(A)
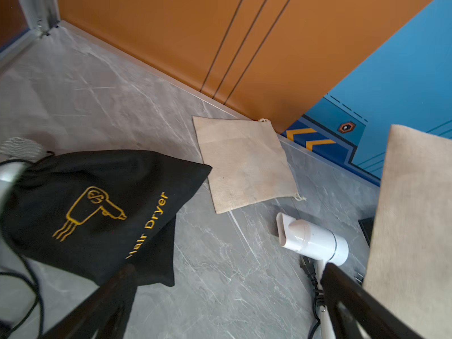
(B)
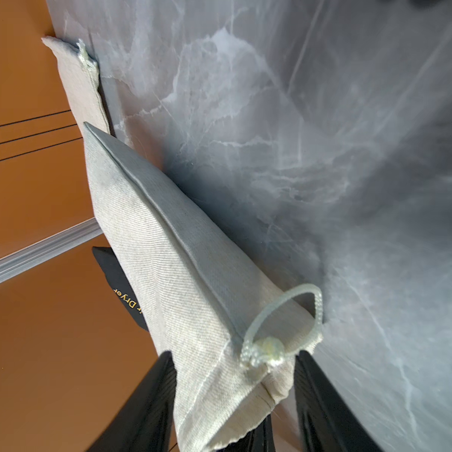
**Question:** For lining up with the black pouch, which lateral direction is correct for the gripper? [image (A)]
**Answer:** Left.

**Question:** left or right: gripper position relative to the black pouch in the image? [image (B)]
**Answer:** Right.

